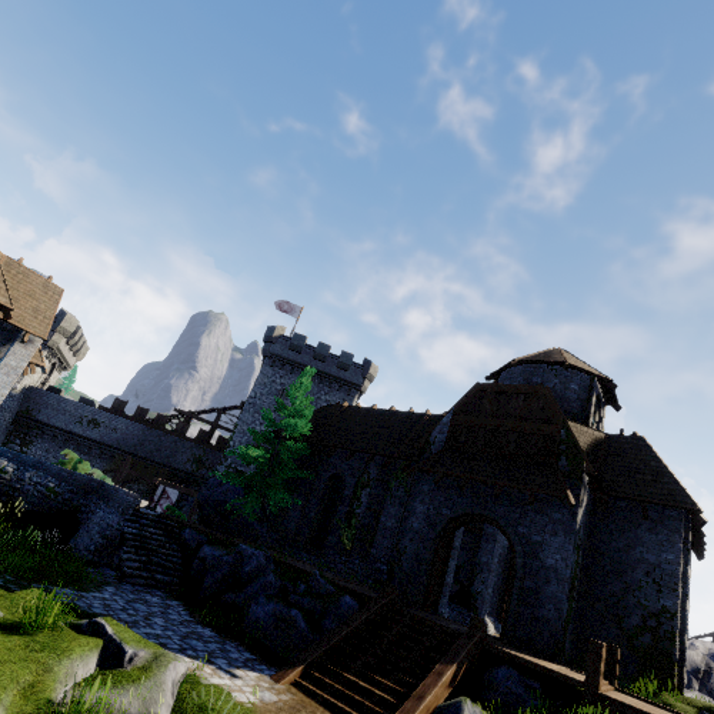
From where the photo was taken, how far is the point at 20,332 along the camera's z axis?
23.3 metres

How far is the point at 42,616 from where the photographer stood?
8.57m

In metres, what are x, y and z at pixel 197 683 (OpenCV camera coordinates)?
(-3.15, 6.56, 9.23)

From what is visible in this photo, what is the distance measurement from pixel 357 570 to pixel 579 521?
1065 cm

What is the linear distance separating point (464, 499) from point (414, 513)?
2.12m

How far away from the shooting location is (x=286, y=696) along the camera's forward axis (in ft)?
33.2

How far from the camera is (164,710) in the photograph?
26.6 ft

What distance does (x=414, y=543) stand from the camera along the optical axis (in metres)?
17.3

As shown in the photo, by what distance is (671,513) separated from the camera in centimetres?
1571

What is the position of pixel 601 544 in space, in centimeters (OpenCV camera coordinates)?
(918, 706, 1642)

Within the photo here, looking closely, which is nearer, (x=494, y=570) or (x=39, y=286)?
(x=494, y=570)

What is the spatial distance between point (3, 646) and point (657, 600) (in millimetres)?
17726

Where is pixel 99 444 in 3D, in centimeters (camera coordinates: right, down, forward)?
(-2272, 797, 4186)

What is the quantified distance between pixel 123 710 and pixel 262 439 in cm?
1703

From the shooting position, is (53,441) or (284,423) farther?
(53,441)

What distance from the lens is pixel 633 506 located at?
16.5 m

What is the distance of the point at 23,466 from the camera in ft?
68.1

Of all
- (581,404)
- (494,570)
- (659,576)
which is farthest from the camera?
(494,570)

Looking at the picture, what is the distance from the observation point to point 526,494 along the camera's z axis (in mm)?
15929

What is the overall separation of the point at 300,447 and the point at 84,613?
1319 cm

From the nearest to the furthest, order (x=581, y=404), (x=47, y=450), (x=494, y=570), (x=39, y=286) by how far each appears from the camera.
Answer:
(x=581, y=404) → (x=494, y=570) → (x=39, y=286) → (x=47, y=450)

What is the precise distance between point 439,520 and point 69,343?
4113cm

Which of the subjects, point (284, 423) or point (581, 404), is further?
point (284, 423)
